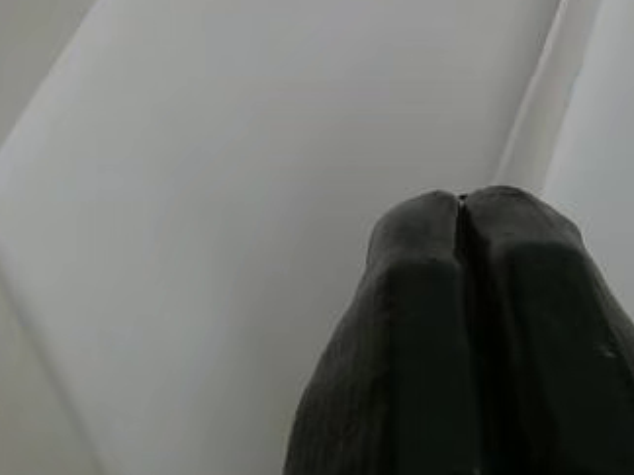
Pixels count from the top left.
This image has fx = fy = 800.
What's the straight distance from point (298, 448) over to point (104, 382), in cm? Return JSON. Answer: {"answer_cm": 9.2}
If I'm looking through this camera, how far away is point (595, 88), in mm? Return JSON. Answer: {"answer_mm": 139}
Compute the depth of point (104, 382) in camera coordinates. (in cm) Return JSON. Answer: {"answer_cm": 15.1}
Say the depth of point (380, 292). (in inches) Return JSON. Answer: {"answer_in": 2.8}
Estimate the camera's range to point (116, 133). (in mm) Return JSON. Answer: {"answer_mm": 186}
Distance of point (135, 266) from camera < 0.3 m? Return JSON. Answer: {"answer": true}
